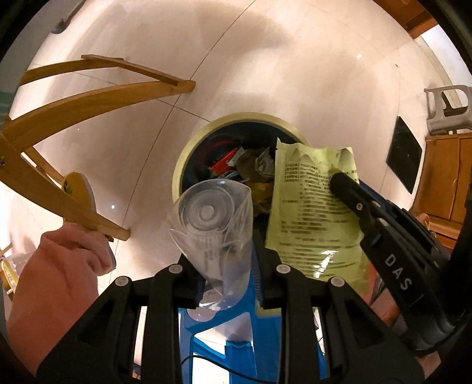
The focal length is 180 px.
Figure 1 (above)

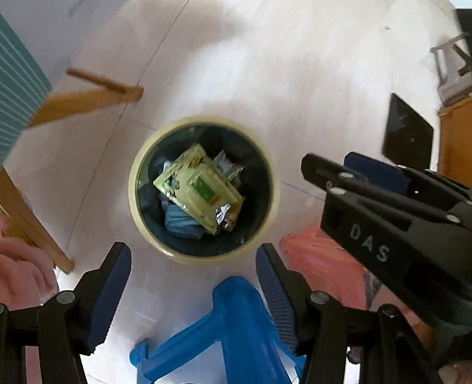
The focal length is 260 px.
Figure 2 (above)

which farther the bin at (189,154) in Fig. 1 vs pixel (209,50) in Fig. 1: Pixel (209,50) in Fig. 1.
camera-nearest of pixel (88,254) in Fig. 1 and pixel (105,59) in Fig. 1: Pixel (88,254) in Fig. 1.
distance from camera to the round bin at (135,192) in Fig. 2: 0.407 meters.
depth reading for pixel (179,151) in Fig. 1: 0.558 meters.
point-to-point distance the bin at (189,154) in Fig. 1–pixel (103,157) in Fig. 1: 0.497 meters.
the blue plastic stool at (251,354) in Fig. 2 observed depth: 0.392 meters.
